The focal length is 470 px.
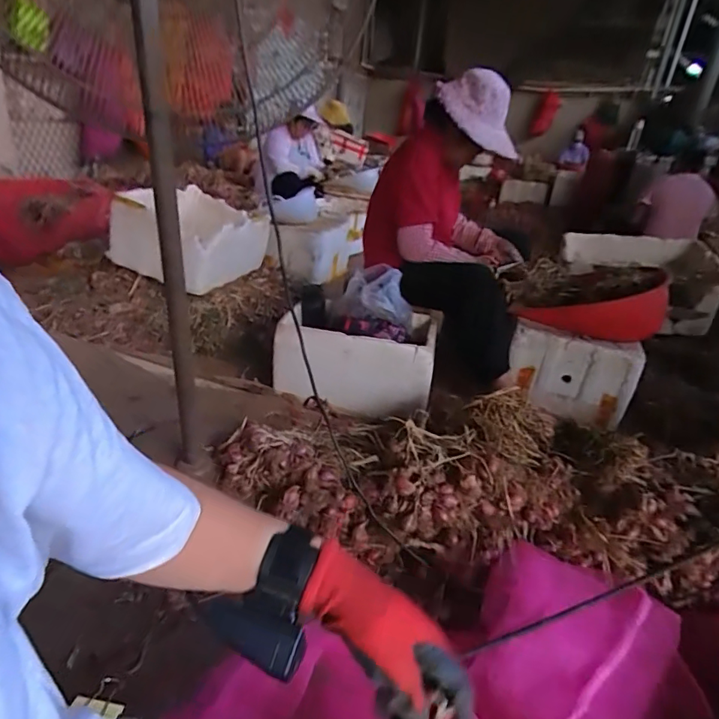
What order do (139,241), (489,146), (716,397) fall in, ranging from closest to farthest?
1. (489,146)
2. (716,397)
3. (139,241)

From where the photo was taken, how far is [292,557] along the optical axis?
35.9 cm

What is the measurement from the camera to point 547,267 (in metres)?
1.874

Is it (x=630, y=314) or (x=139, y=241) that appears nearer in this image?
(x=630, y=314)

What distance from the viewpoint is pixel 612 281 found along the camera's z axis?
5.554ft

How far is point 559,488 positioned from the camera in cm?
99.6

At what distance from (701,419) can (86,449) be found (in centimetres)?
208.2

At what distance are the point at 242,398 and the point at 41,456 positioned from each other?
1.371m

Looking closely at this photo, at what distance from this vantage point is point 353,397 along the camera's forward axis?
1.580 metres

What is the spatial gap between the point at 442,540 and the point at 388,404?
670 mm

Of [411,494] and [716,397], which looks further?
[716,397]

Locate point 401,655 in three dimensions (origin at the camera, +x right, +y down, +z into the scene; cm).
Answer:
(3.0, 21.3, 34.1)

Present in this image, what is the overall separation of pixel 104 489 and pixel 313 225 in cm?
250.1

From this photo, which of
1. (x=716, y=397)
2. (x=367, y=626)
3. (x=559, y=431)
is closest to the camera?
(x=367, y=626)

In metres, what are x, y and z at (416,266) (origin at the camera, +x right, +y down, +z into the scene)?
(0.196, -0.323, 1.643)

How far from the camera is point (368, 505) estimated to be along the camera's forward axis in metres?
1.002

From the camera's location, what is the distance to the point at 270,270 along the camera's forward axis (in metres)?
2.599

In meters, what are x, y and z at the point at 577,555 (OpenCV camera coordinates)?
(0.418, 0.374, 0.908)

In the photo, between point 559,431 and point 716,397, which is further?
point 716,397

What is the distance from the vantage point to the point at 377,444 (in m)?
1.353

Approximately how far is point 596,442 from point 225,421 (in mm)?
1008

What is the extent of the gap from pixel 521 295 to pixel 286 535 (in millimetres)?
1731

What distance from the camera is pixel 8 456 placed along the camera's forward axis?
0.179 meters
